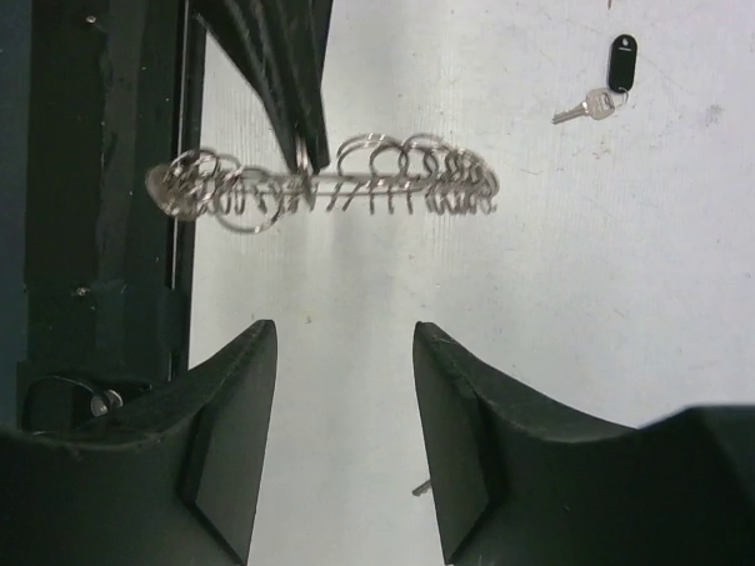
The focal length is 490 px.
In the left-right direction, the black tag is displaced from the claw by 0.233 meters right.
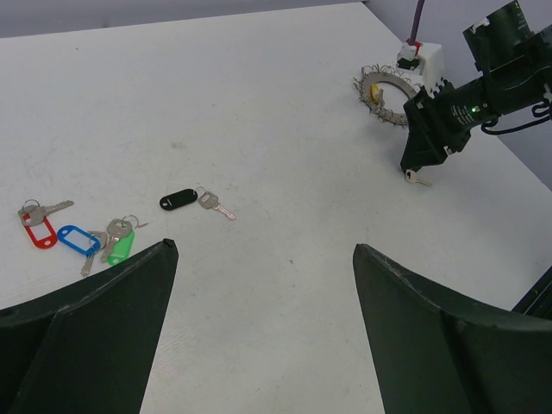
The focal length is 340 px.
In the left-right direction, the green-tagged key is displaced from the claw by 0.166 meters left.
